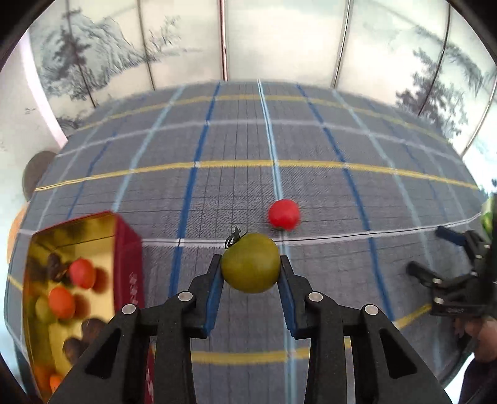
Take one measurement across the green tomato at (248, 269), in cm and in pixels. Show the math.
Physical size ≈ 3.6 cm
Endpoints: (243, 292), (258, 233)
Size in pixels = √((258 − 243)² + (292 − 233)²) = 61 px
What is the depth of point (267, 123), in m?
0.300
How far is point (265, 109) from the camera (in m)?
0.331
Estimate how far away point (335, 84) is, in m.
0.671
